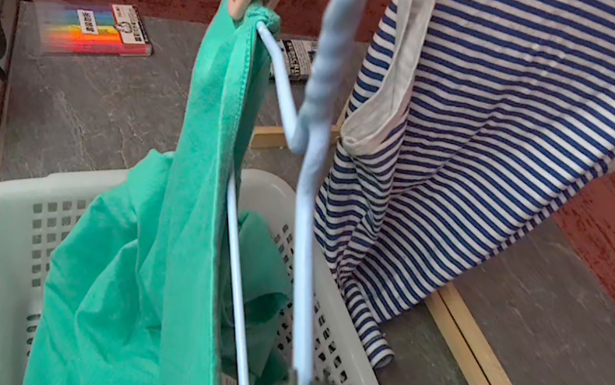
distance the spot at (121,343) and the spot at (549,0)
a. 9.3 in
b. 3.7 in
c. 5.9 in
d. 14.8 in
d. 14.8 in

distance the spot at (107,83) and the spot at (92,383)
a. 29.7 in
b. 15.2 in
b. 15.2 in

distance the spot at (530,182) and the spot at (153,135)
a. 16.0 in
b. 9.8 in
a. 16.0 in

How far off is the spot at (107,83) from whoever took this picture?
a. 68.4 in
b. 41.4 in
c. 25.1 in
c. 25.1 in

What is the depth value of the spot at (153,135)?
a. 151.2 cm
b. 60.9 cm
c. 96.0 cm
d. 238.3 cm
b. 60.9 cm

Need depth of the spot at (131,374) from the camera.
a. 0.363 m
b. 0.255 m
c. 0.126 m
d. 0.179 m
a. 0.363 m

